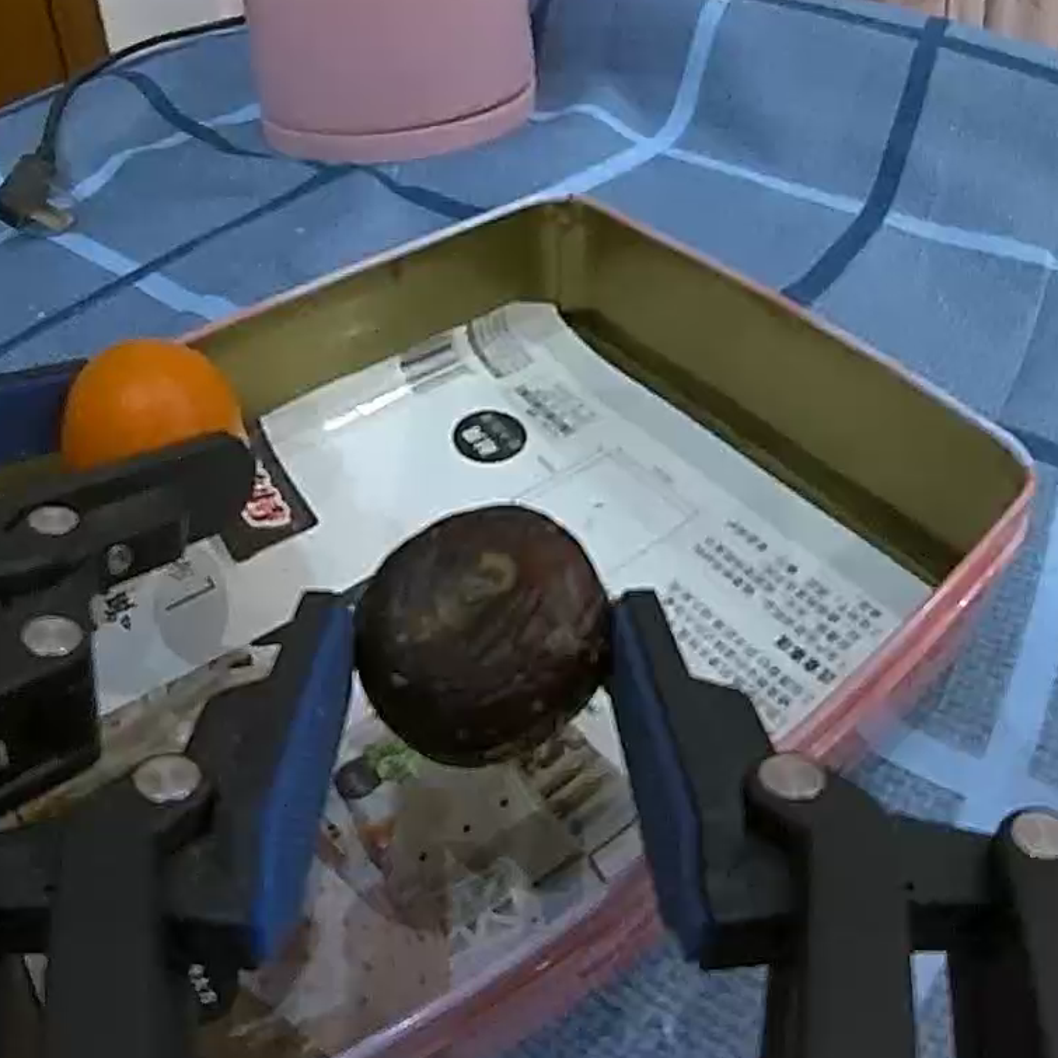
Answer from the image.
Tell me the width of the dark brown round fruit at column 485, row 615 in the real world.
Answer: Roughly 4 cm
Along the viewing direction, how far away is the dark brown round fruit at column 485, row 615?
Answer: Roughly 11 cm
